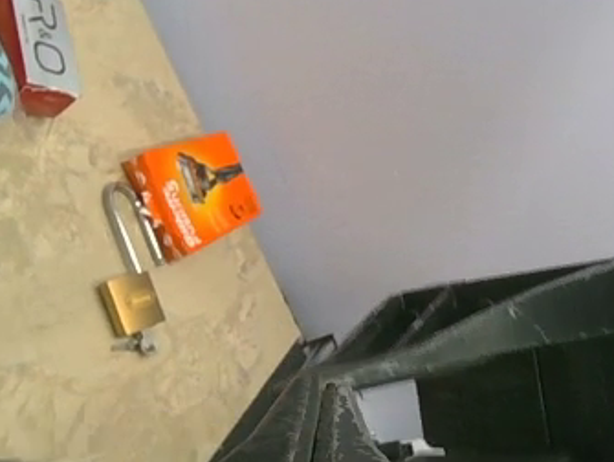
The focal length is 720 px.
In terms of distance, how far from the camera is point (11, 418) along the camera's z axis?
0.455 meters

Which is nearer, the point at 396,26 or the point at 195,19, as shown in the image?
the point at 396,26

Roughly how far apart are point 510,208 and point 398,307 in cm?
56.3

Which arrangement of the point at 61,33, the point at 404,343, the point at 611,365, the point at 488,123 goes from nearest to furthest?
the point at 611,365 < the point at 404,343 < the point at 61,33 < the point at 488,123

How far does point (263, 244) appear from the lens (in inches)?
34.76

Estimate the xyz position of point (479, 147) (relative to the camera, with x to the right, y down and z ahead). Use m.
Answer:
(0.188, -0.090, 0.772)

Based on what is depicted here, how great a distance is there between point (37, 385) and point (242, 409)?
245 mm

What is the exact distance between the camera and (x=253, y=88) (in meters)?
0.833

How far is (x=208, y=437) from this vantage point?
623 mm

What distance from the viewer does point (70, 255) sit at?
0.555 m

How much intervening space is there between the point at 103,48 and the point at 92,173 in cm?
14.8

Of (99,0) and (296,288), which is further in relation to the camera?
(296,288)

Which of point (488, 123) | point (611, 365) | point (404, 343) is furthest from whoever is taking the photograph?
point (488, 123)

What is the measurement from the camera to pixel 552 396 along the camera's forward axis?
20.9 centimetres

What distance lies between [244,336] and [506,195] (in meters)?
0.322

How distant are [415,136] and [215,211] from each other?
0.775ft

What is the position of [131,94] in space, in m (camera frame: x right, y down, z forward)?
(-0.168, -0.130, 0.708)

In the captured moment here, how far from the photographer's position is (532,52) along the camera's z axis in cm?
72.9

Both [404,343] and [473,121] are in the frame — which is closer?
[404,343]

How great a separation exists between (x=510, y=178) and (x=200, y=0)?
0.398 metres

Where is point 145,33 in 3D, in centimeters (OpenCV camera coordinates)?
(-16.8, -20.6, 77.6)

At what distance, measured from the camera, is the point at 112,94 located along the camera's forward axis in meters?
0.683

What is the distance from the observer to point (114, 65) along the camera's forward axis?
70.0cm
